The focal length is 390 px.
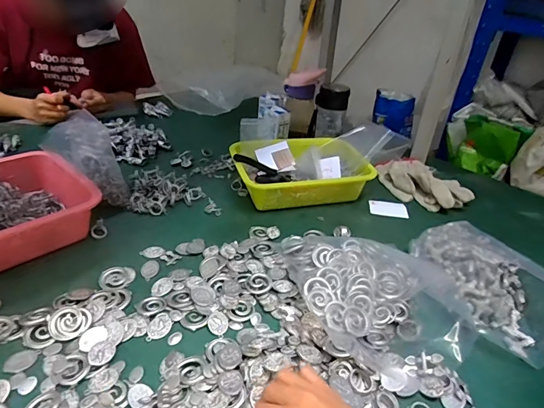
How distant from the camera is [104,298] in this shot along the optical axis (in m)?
0.519

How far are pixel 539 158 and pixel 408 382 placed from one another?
1406 mm

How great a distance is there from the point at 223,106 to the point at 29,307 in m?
0.736

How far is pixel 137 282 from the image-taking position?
1.831ft

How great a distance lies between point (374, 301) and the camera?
51.4cm

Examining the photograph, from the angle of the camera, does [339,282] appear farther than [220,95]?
No

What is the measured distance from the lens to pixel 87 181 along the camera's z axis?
0.631 meters

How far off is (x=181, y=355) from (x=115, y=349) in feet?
0.249

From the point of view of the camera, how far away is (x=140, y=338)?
0.480m

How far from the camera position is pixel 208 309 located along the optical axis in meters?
0.517

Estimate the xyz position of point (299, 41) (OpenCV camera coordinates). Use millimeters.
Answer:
(195, -1156, 2753)

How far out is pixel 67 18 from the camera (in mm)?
1039

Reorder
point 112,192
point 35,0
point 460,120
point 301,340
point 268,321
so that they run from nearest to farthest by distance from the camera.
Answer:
point 301,340
point 268,321
point 112,192
point 35,0
point 460,120

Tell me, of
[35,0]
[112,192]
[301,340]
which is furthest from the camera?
[35,0]

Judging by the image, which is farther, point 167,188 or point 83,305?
point 167,188

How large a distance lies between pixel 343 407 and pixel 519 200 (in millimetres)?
713

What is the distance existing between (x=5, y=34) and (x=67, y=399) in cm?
101.3

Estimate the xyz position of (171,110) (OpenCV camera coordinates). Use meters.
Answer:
(-0.288, -0.269, 1.125)

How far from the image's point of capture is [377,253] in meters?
0.587

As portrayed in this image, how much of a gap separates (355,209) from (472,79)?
57.87 inches

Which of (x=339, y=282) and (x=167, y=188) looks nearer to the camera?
(x=339, y=282)

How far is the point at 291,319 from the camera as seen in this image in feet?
1.652

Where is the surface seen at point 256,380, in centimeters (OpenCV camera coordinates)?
(-1.6, 19.3, 42.5)
